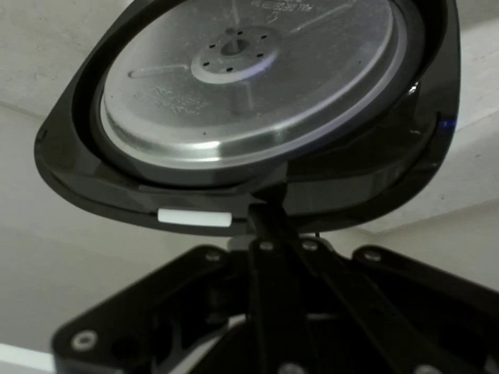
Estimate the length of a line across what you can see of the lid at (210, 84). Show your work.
Actual size ≈ 16.3 cm
Edges: (105, 84), (386, 84)
Apparent size = 386 - 105 = 281 px
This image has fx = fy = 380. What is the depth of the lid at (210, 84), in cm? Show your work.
Depth = focal length * actual size / apparent size = 380 * 16.3 / 281 = 22.0 cm
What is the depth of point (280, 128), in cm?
17.8
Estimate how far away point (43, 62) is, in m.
0.684
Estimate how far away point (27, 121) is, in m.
0.651
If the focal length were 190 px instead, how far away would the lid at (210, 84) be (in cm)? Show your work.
Depth = focal length * actual size / apparent size = 190 * 16.3 / 281 = 11.0 cm
